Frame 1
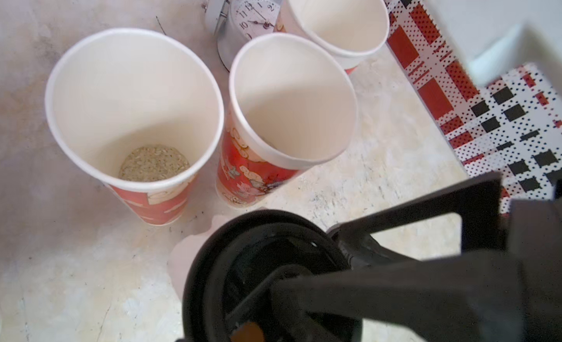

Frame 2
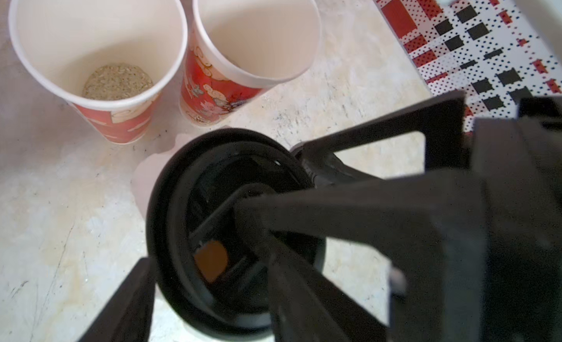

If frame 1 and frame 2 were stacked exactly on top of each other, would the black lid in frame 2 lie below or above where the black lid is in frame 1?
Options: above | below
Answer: above
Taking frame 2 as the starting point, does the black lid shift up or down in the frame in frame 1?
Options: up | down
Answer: down
